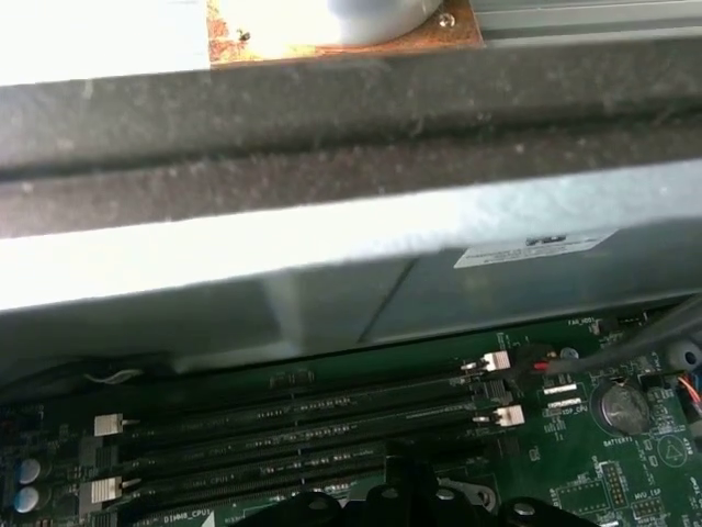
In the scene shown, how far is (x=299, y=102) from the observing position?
0.118 feet

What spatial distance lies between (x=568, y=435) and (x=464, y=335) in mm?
59

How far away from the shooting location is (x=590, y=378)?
0.601ft

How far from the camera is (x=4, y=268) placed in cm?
3.2

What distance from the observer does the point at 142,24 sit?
0.250m

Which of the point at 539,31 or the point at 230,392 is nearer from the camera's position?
the point at 230,392

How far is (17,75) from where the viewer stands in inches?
9.16

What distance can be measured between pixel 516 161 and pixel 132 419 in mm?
167

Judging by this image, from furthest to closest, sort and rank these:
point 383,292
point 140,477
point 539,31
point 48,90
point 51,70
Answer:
point 539,31 → point 51,70 → point 140,477 → point 383,292 → point 48,90

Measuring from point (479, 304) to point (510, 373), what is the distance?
0.051 m

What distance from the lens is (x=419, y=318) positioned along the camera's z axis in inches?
5.55

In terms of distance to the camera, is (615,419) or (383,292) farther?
(615,419)

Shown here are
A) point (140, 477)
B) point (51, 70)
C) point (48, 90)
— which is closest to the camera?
point (48, 90)

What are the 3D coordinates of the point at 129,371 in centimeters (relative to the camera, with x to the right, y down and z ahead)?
(-7.9, 3.6, 15.3)

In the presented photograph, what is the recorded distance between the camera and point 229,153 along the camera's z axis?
3.5 centimetres

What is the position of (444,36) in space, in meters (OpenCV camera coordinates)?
(0.055, -0.136, 0.252)

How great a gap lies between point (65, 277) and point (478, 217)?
33mm

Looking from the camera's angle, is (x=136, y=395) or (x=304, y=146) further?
(x=136, y=395)

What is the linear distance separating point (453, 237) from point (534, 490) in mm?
173

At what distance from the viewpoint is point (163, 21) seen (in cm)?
25.2

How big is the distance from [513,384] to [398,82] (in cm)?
15.4

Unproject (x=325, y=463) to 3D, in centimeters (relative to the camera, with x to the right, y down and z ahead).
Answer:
(-1.0, 7.4, 16.4)

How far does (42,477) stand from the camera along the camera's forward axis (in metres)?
0.154
